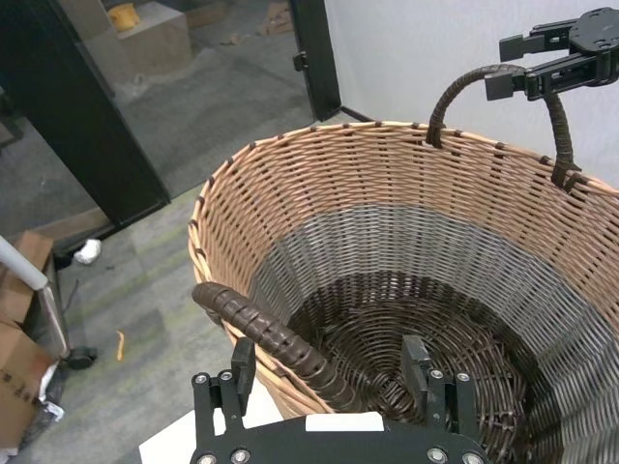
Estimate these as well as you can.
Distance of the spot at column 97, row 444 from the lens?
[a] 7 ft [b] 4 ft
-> [b] 4 ft
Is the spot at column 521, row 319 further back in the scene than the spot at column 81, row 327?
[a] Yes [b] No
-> [b] No
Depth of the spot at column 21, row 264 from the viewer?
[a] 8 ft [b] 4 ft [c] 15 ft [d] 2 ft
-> [b] 4 ft
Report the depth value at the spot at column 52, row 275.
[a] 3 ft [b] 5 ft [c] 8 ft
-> [b] 5 ft
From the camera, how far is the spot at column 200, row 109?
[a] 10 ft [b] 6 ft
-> [b] 6 ft
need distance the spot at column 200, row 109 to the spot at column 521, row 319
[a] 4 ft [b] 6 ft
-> [b] 6 ft
